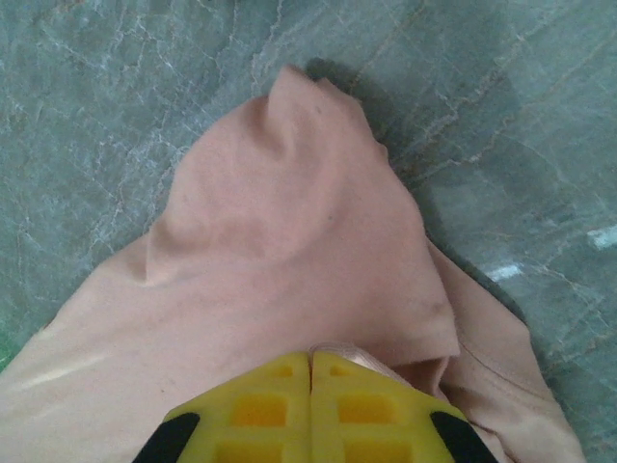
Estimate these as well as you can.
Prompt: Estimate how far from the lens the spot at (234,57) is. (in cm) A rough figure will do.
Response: around 14 centimeters

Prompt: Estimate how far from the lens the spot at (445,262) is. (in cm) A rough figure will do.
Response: around 15 centimeters

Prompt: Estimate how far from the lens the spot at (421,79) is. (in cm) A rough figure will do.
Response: around 12 centimeters

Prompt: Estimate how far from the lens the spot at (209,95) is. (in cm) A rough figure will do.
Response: around 15 centimeters

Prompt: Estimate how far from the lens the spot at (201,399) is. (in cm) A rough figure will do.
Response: around 7 centimeters

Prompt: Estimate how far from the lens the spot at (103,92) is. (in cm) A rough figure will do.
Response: around 16 centimeters

